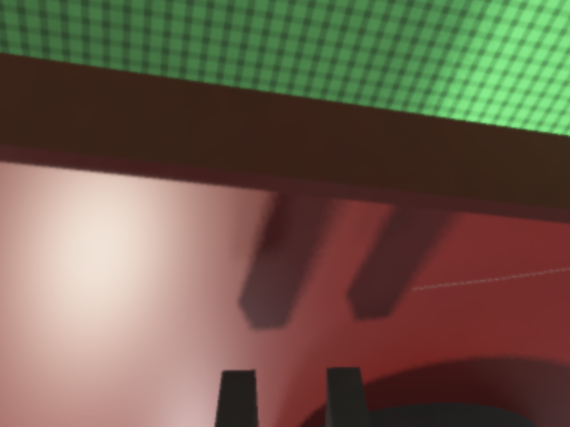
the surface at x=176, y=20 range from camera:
87 centimetres
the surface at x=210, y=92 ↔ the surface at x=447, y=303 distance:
7 centimetres
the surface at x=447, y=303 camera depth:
14 centimetres
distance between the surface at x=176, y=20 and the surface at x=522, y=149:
81 centimetres
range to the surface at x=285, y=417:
17 centimetres
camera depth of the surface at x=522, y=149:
13 centimetres
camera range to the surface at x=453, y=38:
92 centimetres
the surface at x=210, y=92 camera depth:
12 centimetres
